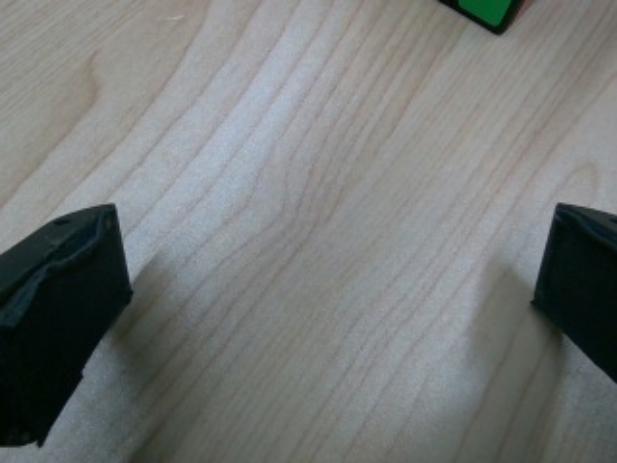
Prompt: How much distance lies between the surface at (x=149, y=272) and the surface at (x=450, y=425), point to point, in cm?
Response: 7.5 centimetres

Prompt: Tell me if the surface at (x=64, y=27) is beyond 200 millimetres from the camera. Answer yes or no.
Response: no

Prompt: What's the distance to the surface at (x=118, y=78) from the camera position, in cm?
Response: 11.9 centimetres

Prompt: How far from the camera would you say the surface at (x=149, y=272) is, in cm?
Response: 9.8 centimetres

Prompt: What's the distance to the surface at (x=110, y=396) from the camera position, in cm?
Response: 8.8 centimetres

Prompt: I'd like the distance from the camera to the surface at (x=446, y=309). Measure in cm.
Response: 9.6 centimetres

